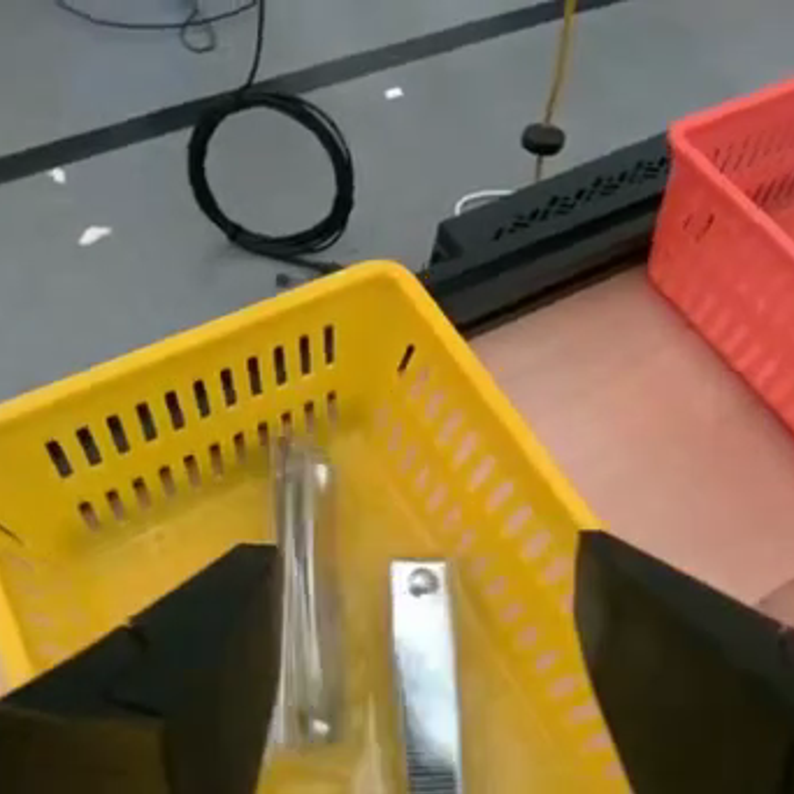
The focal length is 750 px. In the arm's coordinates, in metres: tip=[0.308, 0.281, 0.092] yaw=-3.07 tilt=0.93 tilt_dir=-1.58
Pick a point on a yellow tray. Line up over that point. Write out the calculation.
Yellow tray: pixel (105, 484)
Where the gripper would land: (359, 702)
Offset right in the image: about -0.065 m
Offset up in the image: about 0.045 m
Image right, in the arm's axes = (cos(yaw), sin(yaw)) = (cos(-3.07), sin(-3.07)) = (-0.997, -0.072)
Image up, in the arm's axes = (-sin(yaw), cos(yaw)) = (0.072, -0.997)
Move = offset right * image right + offset up * image up = -0.065 * (-0.997, -0.072) + 0.045 * (0.072, -0.997) = (0.068, -0.040) m
Goal = tip + move = (0.308, 0.281) + (0.068, -0.040) = (0.376, 0.241) m
Length of the move = sqrt(0.068^2 + (-0.040)^2) = 0.079 m
Lined up before moving (within 0.02 m)? 0.079 >= 0.02, so no
